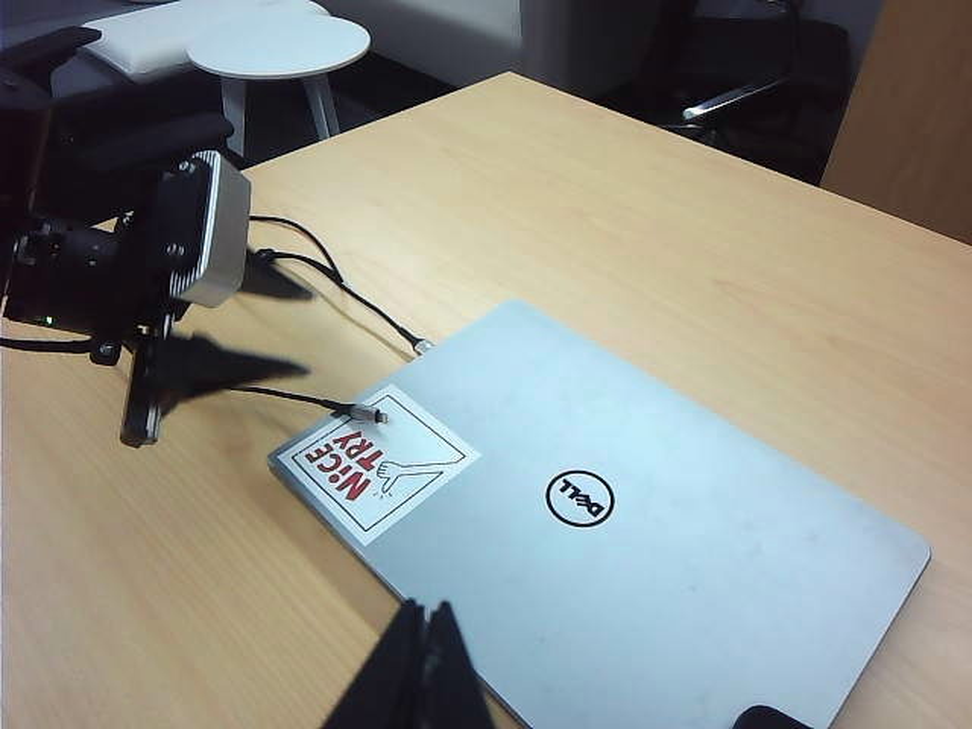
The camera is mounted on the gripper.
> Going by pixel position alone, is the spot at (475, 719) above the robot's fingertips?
No.
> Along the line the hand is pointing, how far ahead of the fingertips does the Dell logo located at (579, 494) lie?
24.7 centimetres.
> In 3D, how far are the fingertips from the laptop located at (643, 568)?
30.2 centimetres.
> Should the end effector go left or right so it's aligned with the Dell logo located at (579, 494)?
Right.
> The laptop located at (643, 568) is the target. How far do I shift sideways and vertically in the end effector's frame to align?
8.5 centimetres to the right; 20.9 centimetres down.
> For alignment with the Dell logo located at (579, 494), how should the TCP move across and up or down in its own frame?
5.4 centimetres to the right; 19.9 centimetres down.
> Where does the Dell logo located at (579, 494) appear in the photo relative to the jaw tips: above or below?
Above.
